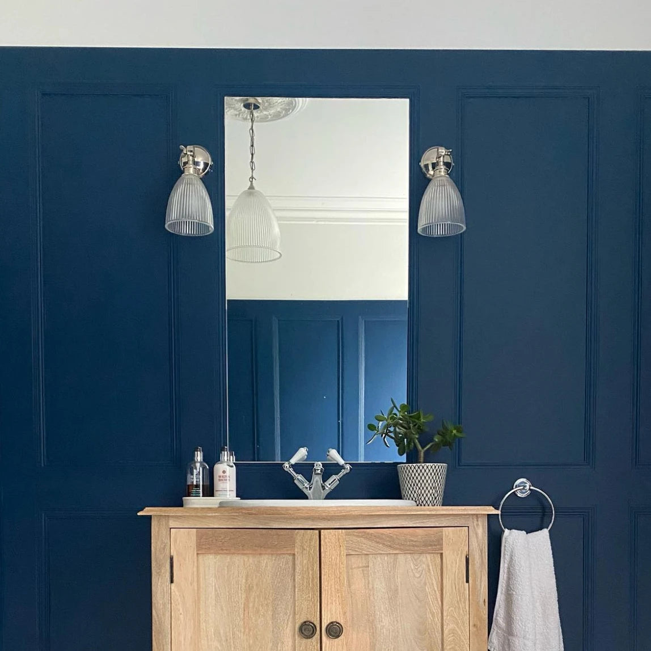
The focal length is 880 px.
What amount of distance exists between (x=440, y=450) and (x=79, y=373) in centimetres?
107

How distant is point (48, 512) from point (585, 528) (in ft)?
5.05

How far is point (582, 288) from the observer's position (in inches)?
102

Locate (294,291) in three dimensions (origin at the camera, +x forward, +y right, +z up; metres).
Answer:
(2.57, -0.09, 0.10)

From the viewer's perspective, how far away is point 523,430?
2.55 m

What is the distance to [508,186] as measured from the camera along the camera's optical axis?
103 inches

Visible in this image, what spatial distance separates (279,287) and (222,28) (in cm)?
80

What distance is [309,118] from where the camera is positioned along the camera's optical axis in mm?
2623

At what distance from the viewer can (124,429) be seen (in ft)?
8.30

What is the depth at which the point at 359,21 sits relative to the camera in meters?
2.65

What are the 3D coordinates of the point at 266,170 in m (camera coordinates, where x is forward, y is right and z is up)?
(2.59, -0.17, 0.46)

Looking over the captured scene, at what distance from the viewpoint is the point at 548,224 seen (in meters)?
2.61

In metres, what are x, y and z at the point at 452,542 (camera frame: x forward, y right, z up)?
(2.13, 0.31, -0.53)

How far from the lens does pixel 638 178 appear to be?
8.59 ft

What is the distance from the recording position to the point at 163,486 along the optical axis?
2.51 meters

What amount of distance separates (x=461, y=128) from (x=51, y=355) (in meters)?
1.38

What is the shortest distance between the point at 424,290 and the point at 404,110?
0.54 meters

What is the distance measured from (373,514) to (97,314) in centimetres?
102
